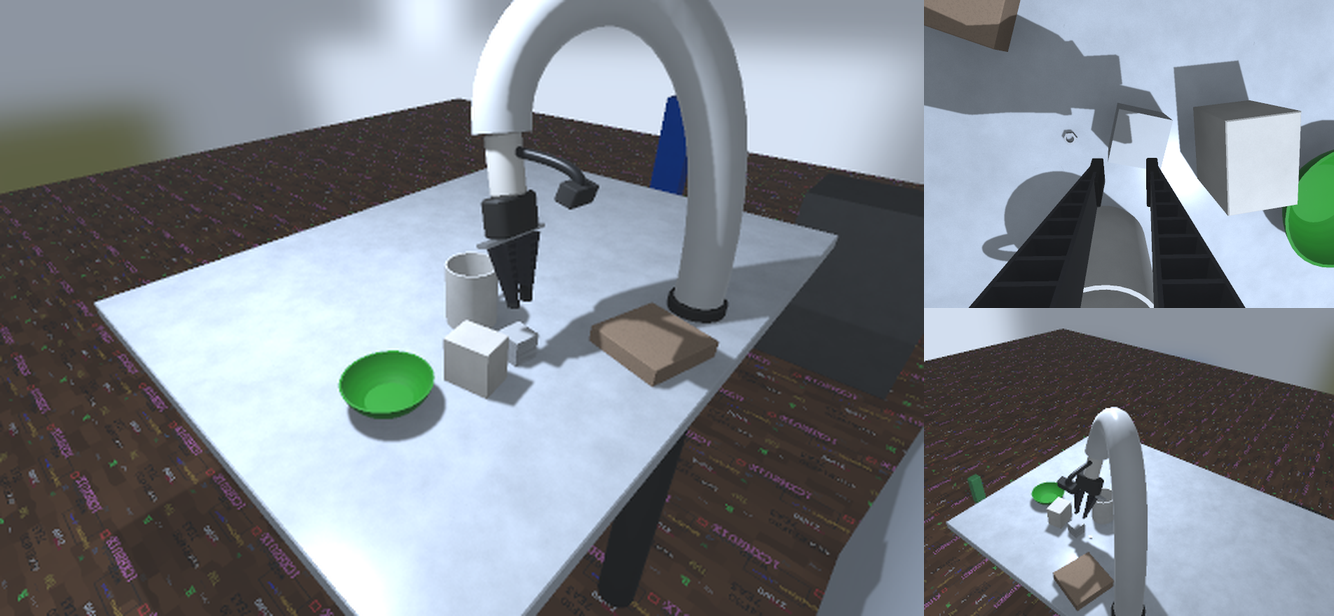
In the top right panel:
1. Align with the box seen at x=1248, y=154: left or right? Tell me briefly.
For the box seen at x=1248, y=154, it's right.
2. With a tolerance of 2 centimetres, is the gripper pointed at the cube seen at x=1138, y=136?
yes
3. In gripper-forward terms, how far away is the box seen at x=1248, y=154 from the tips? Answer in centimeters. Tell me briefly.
Still 1.5 centimetres.
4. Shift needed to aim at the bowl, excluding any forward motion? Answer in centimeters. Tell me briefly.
That's 20.4 centimetres to the right and 10.2 centimetres down.
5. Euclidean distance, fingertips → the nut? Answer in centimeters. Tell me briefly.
Distance is 8.4 centimetres.
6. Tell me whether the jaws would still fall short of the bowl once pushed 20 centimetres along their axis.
no
